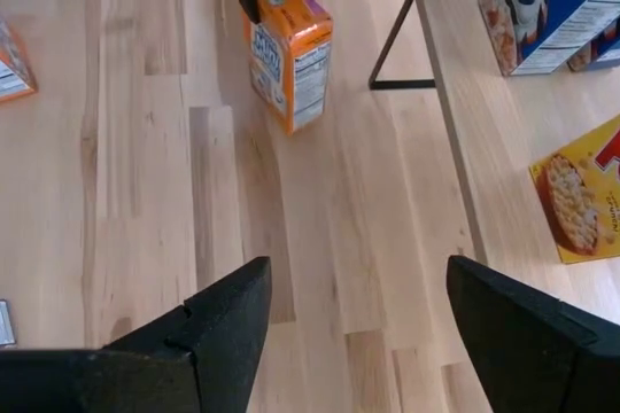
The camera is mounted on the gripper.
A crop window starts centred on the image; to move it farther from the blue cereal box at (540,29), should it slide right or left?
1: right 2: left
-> 2
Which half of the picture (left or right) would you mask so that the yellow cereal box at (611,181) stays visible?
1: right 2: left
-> 2
